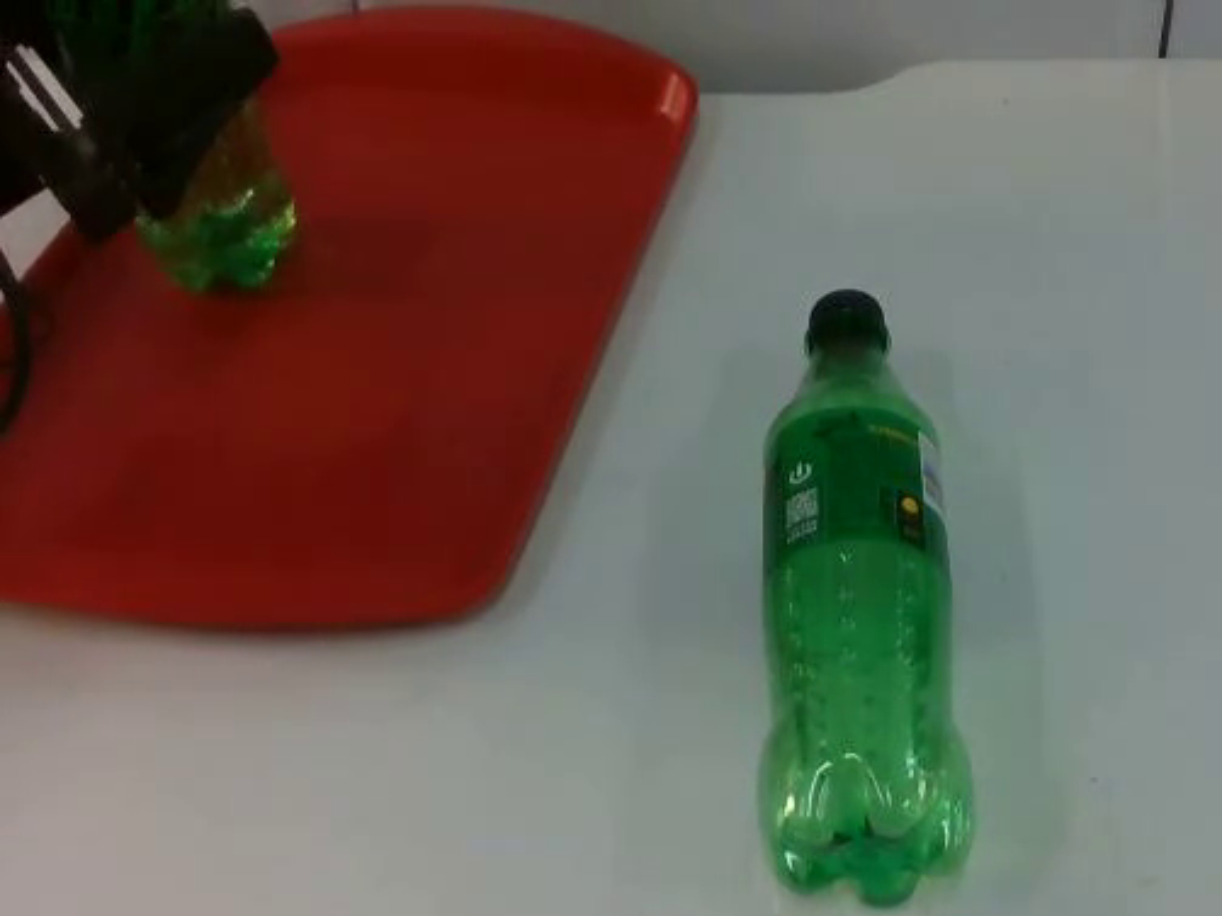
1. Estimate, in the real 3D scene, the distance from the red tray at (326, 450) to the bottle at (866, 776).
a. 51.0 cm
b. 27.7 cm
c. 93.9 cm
b
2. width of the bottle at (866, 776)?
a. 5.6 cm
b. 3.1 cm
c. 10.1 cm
a
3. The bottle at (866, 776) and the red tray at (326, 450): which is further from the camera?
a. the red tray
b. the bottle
a
